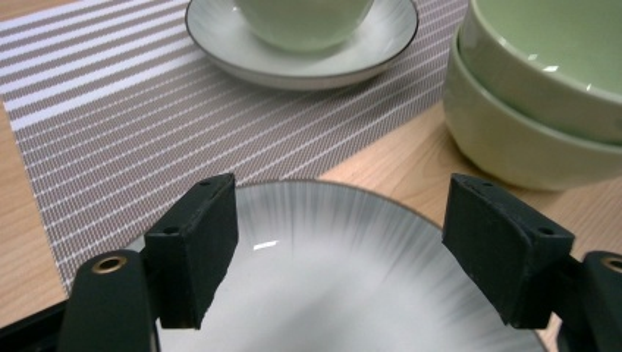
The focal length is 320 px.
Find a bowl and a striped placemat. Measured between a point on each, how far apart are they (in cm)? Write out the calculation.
Bowl: pixel (539, 157), depth ~ 15.2 cm
Striped placemat: pixel (135, 121), depth ~ 22.0 cm
Gap across the image ~ 23.4 cm
Depth gap = 22.0 - 15.2 = 6.8 cm
Total distance = sqrt(gap across the image**2 + depth gap**2) = sqrt(23.4**2 + 6.8**2) = 24.4 cm
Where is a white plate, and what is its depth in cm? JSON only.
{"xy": [346, 282], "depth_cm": 15.0}
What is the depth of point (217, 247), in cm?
8.4
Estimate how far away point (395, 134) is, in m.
0.219
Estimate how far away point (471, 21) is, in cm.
14.8
